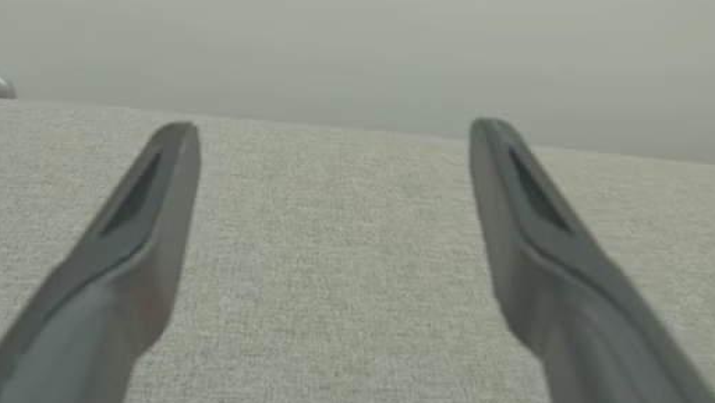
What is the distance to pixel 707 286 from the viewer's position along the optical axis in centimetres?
35.7

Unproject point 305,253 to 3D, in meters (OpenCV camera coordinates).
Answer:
(-0.024, 0.023, 0.324)

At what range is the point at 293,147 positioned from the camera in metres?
0.413

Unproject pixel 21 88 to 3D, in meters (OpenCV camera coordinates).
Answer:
(-0.334, -0.111, 0.645)

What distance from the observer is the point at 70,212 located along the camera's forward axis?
32.1 cm

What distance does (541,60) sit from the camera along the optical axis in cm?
63.8

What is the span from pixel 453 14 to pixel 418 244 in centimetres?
33.3

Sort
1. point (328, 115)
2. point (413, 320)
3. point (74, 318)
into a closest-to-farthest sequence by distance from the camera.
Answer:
point (74, 318) < point (413, 320) < point (328, 115)

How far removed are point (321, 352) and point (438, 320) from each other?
2.18 inches

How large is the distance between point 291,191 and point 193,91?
0.327 meters

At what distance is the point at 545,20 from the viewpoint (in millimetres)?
615

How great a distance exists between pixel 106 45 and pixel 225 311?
42.6 cm

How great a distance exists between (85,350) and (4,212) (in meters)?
0.279

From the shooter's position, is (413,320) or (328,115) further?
(328,115)

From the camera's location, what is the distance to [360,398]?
10.44 inches

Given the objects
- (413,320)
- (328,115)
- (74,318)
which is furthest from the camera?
(328,115)

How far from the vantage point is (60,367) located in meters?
0.070

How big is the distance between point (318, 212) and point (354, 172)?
0.051 m

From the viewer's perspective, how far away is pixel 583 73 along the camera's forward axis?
25.51 inches

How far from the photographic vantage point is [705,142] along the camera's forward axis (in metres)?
0.696

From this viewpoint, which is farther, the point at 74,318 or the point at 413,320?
the point at 413,320

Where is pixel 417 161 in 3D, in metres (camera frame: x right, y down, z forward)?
(0.036, -0.025, 0.421)
